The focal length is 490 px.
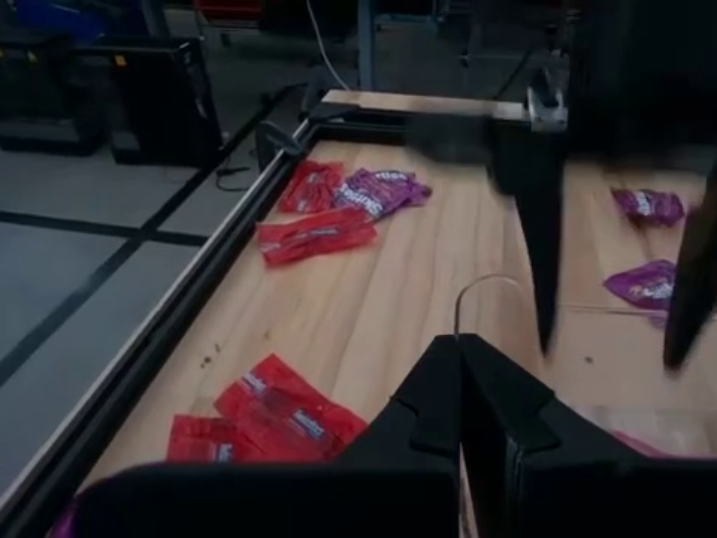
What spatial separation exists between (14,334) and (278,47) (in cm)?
295.3

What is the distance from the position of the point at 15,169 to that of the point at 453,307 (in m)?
2.671

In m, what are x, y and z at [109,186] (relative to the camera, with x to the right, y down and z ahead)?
(-1.104, -0.369, 2.269)

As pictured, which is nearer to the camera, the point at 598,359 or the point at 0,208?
the point at 598,359

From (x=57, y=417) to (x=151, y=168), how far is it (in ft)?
4.613

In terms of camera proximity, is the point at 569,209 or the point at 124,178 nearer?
the point at 569,209

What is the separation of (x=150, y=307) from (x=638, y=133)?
1650 millimetres

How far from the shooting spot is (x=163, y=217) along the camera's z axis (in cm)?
204.8

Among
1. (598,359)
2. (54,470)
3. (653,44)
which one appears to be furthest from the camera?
(598,359)

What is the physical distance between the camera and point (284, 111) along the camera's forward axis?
9.402 ft

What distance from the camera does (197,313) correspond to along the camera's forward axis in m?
0.412

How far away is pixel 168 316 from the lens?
0.396 m

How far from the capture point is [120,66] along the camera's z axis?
2.177m

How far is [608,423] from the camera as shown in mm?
310

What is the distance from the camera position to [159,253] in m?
1.851

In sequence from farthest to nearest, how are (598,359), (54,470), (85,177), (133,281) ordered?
(85,177), (133,281), (598,359), (54,470)

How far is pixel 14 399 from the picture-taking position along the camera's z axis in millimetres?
1365

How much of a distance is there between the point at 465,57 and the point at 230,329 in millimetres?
3366

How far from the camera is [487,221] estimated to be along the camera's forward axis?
496 millimetres

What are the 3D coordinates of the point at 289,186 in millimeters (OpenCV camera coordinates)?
(-77, -93, 559)

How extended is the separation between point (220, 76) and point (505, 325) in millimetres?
3415

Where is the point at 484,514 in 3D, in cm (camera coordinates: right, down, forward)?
(2.1, 4.1, 7.8)

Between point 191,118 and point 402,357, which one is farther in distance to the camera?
point 191,118
